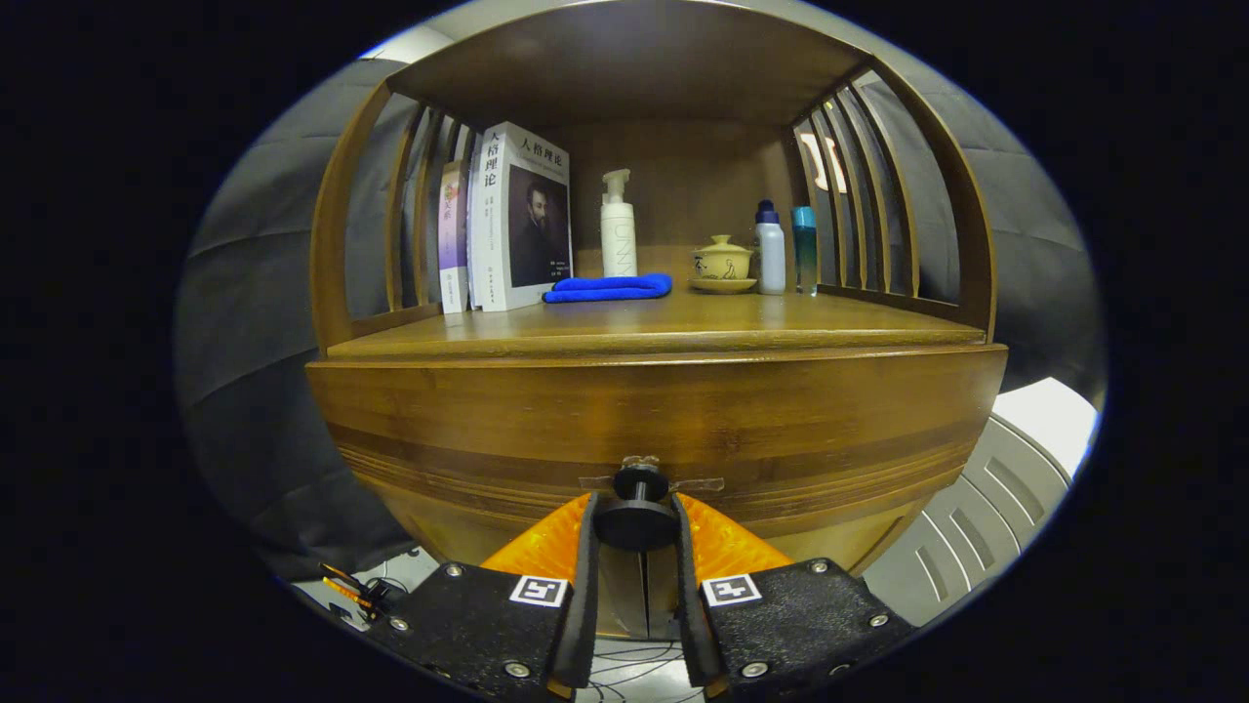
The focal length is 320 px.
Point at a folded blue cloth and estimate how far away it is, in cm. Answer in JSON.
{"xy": [610, 288], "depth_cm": 34.0}
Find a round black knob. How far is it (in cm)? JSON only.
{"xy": [636, 521], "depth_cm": 11.6}
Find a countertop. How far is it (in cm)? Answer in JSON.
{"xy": [742, 328], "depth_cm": 14.9}
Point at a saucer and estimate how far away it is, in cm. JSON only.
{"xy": [724, 285], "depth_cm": 35.6}
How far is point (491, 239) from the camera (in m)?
0.284
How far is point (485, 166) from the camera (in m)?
0.258
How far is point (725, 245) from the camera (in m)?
0.365
